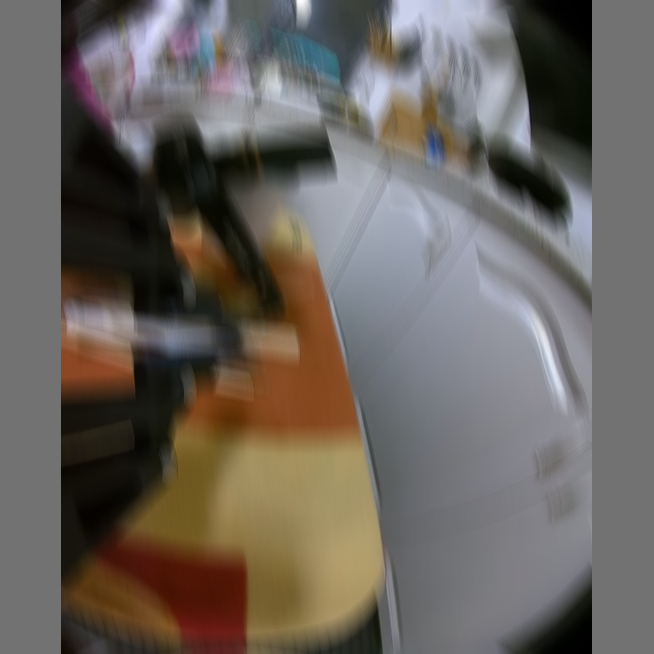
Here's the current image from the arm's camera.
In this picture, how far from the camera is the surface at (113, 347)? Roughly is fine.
I'd estimate 155 mm.
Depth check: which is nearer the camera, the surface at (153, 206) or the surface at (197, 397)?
Pretty sure it's the surface at (153, 206).
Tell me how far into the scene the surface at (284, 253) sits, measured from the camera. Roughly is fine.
Approximately 350 mm.
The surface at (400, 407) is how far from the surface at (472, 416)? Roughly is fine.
Estimated: 200 mm.
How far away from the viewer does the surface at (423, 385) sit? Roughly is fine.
Its depth is about 459 mm.
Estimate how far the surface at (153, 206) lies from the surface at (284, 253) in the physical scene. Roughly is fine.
About 300 mm.
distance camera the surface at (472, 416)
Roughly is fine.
Roughly 325 mm.
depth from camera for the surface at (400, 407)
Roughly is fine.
The camera is 512 mm from the surface at (400, 407).
